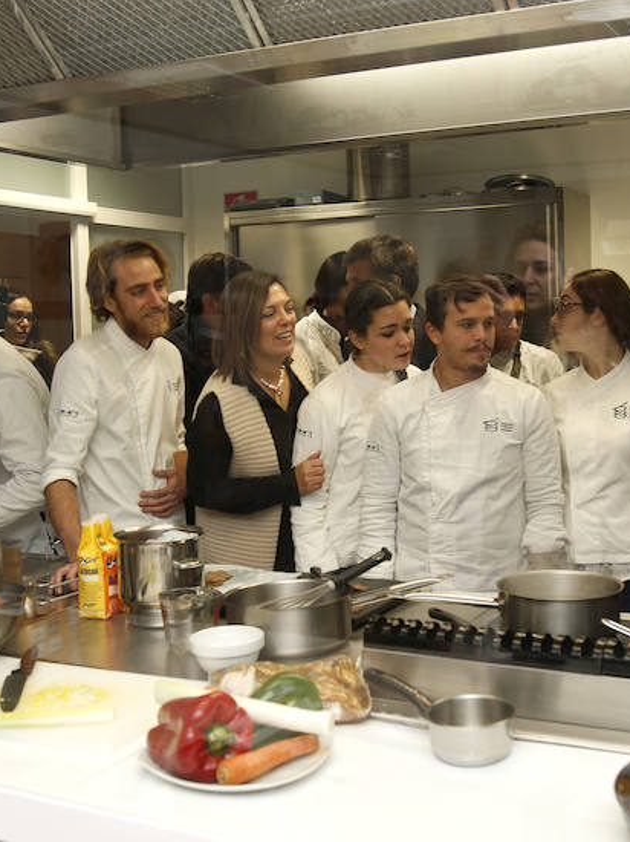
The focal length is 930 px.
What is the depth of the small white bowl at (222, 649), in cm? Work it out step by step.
Edges: (190, 654), (264, 633)
Real span parallel to the image plane ~ 11.7 cm
Span in pixels = sqrt((264 - 190)**2 + (654 - 633)**2) = 77 px
Depth = focal length * real span / span in pixels = 930 * 11.7 / 77 = 141.3 cm
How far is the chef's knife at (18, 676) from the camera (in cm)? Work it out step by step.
Edges: (33, 646), (4, 713)
Real span parallel to the image plane ~ 11.1 cm
Span in pixels = sqrt((33 - 4)**2 + (713 - 646)**2) = 73 px
Depth = focal length * real span / span in pixels = 930 * 11.1 / 73 = 141.4 cm
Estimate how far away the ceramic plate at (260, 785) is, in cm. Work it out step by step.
Edges: (141, 766), (326, 763)
Real span parallel to the image plane ~ 22.3 cm
Span in pixels = sqrt((326 - 141)**2 + (766 - 763)**2) = 185 px
Depth = focal length * real span / span in pixels = 930 * 22.3 / 185 = 112.1 cm
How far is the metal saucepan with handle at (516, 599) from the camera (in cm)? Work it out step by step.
Edges: (432, 595), (620, 610)
Real span parallel to the image plane ~ 30.3 cm
Span in pixels = sqrt((620 - 432)**2 + (610 - 595)**2) = 189 px
Depth = focal length * real span / span in pixels = 930 * 30.3 / 189 = 149.1 cm
